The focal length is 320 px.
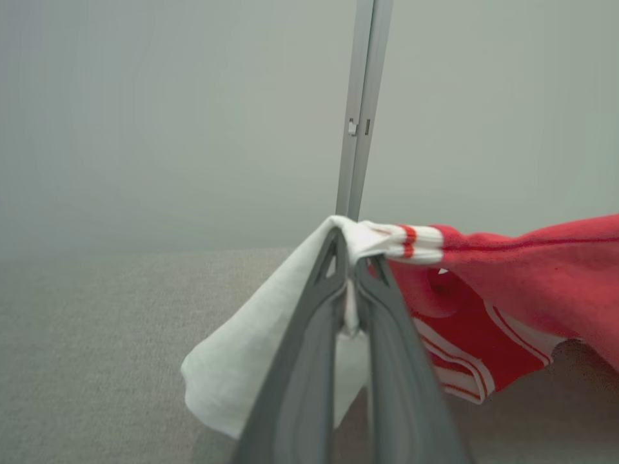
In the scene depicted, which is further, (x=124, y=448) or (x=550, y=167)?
(x=550, y=167)

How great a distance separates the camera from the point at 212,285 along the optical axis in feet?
1.25

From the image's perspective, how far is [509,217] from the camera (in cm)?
81.2

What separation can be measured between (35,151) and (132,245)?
228 mm

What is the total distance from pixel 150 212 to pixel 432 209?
2.070 feet

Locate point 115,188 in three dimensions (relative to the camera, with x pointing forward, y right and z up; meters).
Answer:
(0.610, -0.361, 0.082)

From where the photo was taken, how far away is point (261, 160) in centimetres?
63.1

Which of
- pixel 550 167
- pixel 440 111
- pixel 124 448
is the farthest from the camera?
pixel 550 167

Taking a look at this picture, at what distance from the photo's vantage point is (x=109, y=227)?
2.103ft

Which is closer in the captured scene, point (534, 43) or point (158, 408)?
point (158, 408)

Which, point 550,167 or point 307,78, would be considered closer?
point 307,78

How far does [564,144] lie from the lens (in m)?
0.74

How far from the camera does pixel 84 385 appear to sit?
25.2 cm

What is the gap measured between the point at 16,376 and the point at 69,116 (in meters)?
0.46

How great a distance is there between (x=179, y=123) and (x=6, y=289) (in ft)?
1.16

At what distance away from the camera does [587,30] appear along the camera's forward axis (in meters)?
0.62

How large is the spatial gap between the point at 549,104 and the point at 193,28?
0.79 metres

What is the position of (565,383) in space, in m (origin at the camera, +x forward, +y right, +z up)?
(0.265, 0.234, -0.140)

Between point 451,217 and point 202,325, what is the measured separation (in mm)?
669

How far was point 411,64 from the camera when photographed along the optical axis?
1.987 feet

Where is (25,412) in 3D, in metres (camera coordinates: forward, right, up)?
(0.228, -0.199, -0.127)

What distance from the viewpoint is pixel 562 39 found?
0.63 m

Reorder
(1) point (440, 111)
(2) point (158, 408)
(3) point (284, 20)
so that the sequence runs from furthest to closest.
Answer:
1. (1) point (440, 111)
2. (3) point (284, 20)
3. (2) point (158, 408)
